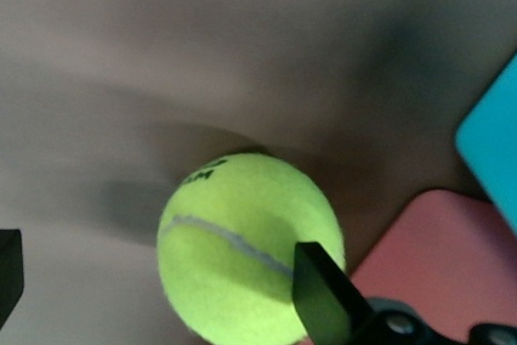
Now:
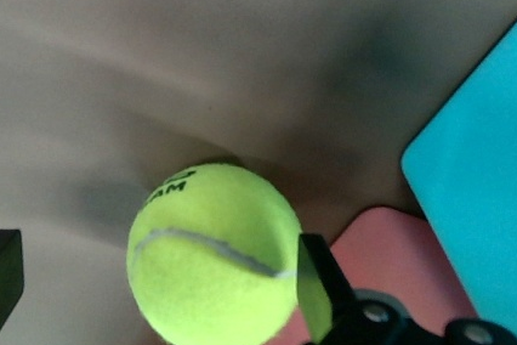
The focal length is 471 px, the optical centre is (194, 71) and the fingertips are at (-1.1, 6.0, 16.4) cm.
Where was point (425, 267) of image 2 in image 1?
[494, 249]
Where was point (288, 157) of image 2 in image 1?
[326, 146]
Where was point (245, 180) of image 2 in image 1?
[275, 172]
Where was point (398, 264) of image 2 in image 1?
[463, 247]
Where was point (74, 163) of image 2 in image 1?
[99, 164]
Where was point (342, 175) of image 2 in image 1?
[389, 160]
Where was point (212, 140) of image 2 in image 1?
[245, 133]
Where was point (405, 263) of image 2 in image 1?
[471, 246]
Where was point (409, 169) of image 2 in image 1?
[464, 151]
